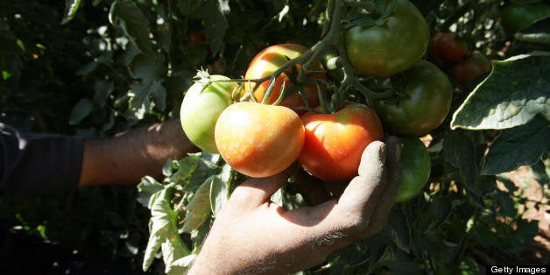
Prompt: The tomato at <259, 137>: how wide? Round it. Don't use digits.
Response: seven centimetres

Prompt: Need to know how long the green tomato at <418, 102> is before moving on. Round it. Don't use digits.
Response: seven centimetres

